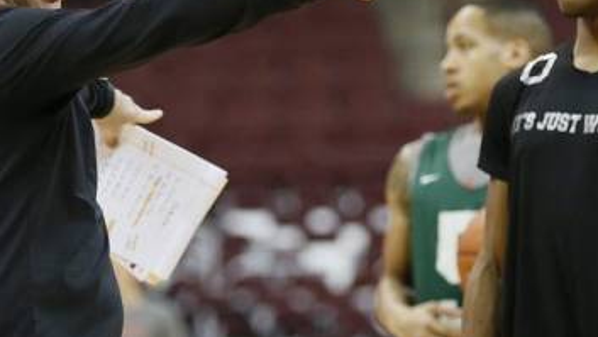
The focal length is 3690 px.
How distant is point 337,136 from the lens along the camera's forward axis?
103ft

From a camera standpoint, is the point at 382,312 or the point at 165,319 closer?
the point at 382,312

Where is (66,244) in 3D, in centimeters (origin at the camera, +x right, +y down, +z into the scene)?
(-40, 13, 634)

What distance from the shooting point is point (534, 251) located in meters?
6.75

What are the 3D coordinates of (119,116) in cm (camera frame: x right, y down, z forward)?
(-36, -11, 743)

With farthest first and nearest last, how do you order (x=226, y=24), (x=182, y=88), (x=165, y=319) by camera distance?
1. (x=182, y=88)
2. (x=165, y=319)
3. (x=226, y=24)

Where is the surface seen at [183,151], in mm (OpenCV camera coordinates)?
(-230, -34, 7376)

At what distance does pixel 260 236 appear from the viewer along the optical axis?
26.3 metres

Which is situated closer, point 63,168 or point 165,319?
point 63,168

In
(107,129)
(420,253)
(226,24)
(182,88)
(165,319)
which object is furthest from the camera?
(182,88)

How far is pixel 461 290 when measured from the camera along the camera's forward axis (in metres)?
9.26

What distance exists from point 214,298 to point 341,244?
1618 mm

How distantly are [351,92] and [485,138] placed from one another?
26735 millimetres

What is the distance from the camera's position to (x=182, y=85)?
33.9m

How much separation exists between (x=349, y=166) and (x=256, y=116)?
4.89 meters

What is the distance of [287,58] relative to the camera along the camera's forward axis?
3503 centimetres

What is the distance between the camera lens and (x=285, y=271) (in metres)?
26.1

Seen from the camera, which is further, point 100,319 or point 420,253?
point 420,253

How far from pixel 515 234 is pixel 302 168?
20877mm

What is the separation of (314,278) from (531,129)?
1915cm

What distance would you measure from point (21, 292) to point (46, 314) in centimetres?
6

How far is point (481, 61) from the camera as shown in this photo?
939 cm

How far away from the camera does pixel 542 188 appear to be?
22.0 ft
